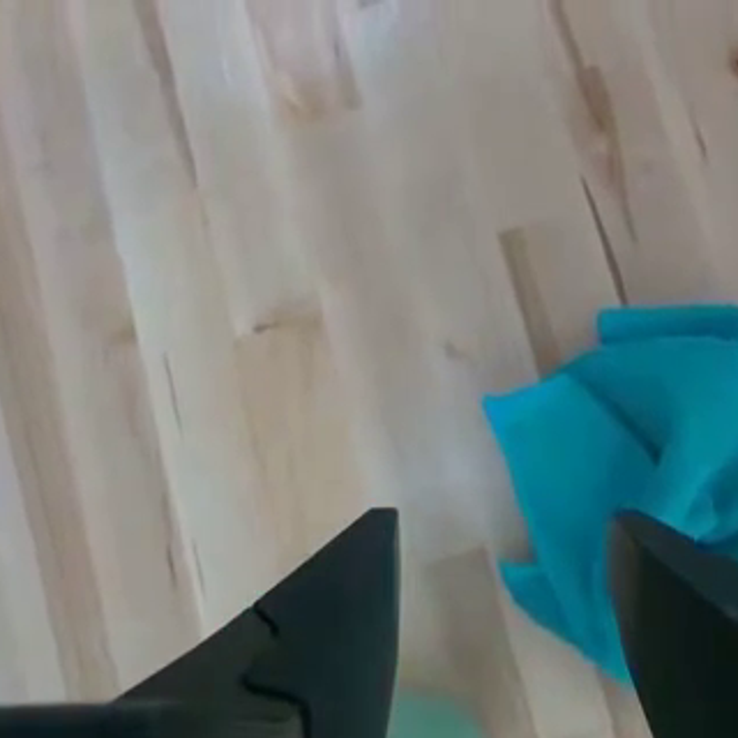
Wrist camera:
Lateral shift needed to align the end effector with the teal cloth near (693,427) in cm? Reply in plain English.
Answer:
To be in line with the teal cloth, the fingertips should slide 7.5 cm to the right.
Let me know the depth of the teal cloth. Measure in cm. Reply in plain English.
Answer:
The distance between the camera and the teal cloth comes out to 26.6 cm.
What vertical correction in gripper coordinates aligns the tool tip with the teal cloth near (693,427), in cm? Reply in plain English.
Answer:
The TCP, moving up or down in the end effector's frame to center on the teal cloth near (693,427), needs to go 4.3 cm down.
